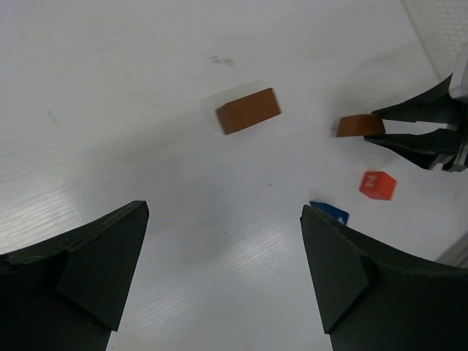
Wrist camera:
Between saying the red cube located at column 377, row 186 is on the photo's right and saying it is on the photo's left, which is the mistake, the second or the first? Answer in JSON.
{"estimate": "the second"}
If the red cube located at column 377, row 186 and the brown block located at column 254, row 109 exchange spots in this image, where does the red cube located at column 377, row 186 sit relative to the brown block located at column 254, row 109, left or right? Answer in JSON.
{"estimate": "left"}
